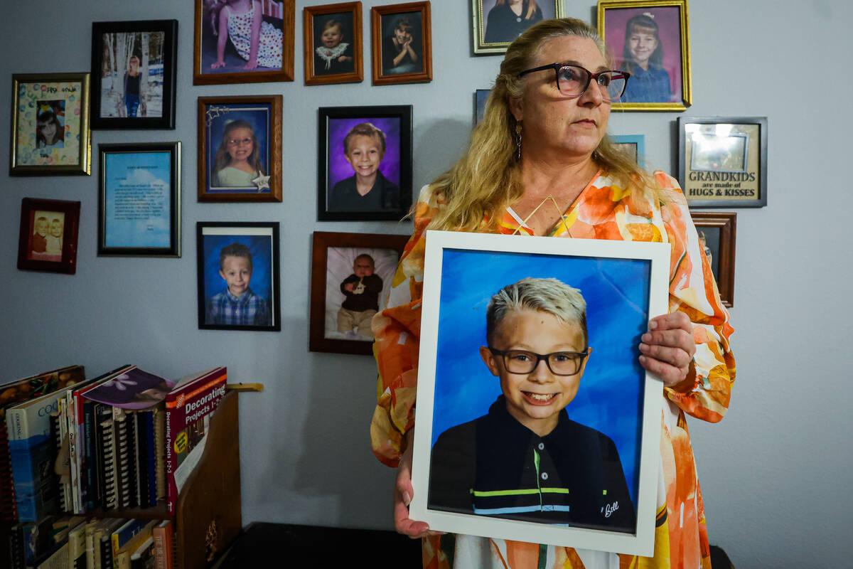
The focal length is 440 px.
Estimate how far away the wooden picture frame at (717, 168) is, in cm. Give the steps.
Endpoints: (722, 117), (722, 208)
True size ≈ 23.9 cm
Size in pixels = 208 - 117 = 91 px
Distance = focal length * true size / size in pixels = 440 * 23.9 / 91 = 115.6 cm
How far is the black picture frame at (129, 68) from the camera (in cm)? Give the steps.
Endpoints: (134, 21), (134, 130)
True size ≈ 32.5 cm
Size in pixels = 130 - 21 = 109 px
Distance = focal length * true size / size in pixels = 440 * 32.5 / 109 = 131.2 cm
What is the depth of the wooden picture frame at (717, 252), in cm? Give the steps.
Endpoints: (726, 211), (726, 307)
True size ≈ 25.3 cm
Size in pixels = 307 - 211 = 96 px
Distance = focal length * true size / size in pixels = 440 * 25.3 / 96 = 116.0 cm
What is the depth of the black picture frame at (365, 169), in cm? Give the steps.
Endpoints: (365, 106), (365, 221)
True size ≈ 32.3 cm
Size in pixels = 221 - 106 = 115 px
Distance = focal length * true size / size in pixels = 440 * 32.3 / 115 = 123.6 cm
